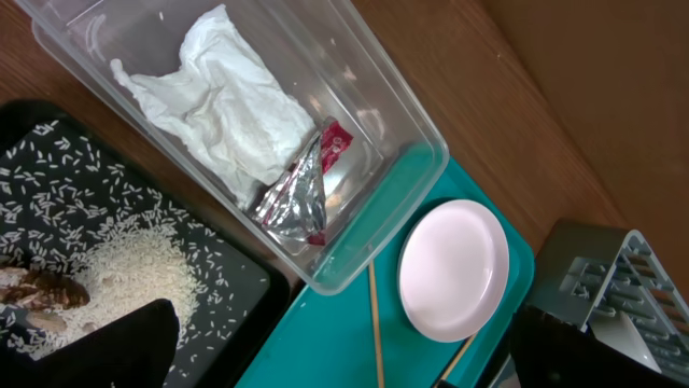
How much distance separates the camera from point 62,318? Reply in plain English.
Looking through the camera, point 62,318 is about 29.1cm away.

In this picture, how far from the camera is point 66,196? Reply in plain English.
The camera sees point 66,196 at a depth of 29.0cm.

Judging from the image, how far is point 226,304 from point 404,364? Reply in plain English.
The actual distance between point 226,304 and point 404,364 is close to 24.4cm.

